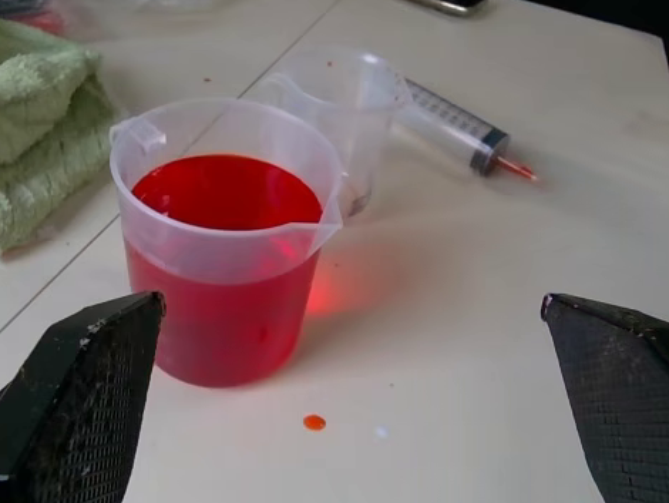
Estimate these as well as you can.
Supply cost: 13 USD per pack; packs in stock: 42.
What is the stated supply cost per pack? The stated supply cost is 13 USD per pack.
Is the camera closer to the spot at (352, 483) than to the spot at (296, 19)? Yes.
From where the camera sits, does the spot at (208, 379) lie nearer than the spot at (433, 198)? Yes.
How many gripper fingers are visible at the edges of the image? Two gripper fingers.
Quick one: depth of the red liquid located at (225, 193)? 277 mm.
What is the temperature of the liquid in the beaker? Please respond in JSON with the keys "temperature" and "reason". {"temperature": null, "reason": "The temperature of the liquid cannot be determined from a photo."}
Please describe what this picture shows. The picture shows a translucent plastic beaker of red liquid on a pale tabletop, with an empty clear container, a syringe and a green cloth nearby, and two dark gripper fingers at the lower edges.
